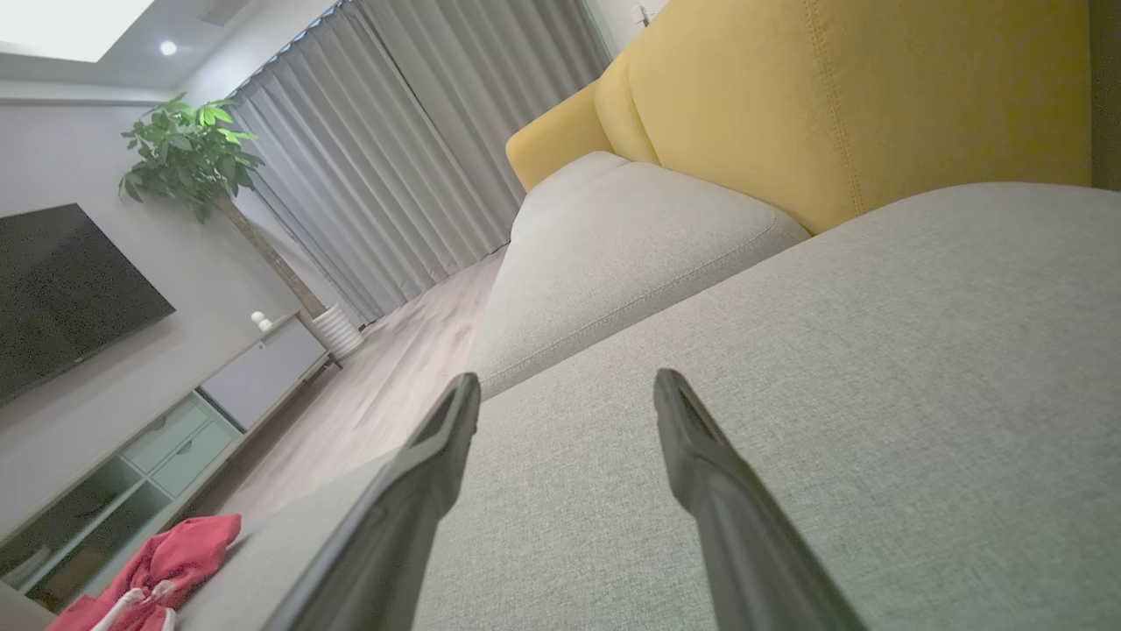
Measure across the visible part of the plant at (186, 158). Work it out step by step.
True size ≈ 73.6 cm
Opposite edges: (132, 198), (229, 128)
Size in pixels = √((229 - 132)² + (198 - 128)²) = 120 px
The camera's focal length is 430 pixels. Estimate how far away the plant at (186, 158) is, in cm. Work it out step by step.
Distance from the camera = focal length × true size / size in pixels = 430 × 73.6 / 120 = 263.7 cm
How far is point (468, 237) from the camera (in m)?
3.774
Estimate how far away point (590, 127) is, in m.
2.571
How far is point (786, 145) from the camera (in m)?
0.556
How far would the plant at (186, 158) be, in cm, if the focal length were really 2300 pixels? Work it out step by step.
Distance from the camera = focal length × true size / size in pixels = 2300 × 73.6 / 120 = 1410.7 cm
